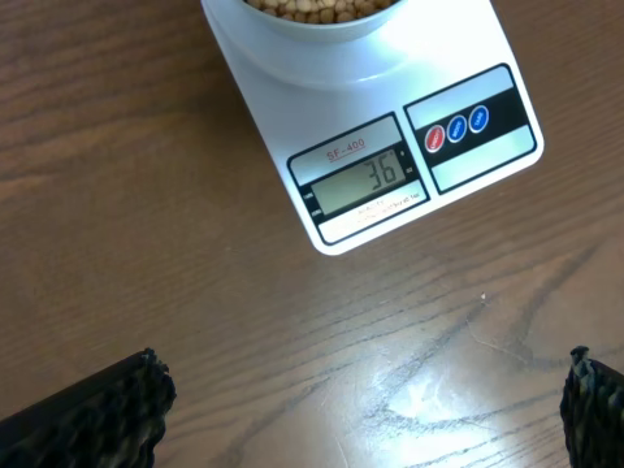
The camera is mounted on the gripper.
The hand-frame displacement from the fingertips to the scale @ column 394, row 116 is 0.014 m to the right, 0.027 m up and 0.173 m forward.
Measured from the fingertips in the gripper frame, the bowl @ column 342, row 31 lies 0.012 m to the left, 0.071 m up and 0.134 m forward.
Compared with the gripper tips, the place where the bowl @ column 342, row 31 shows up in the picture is higher.
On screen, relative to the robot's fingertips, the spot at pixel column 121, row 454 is lower.
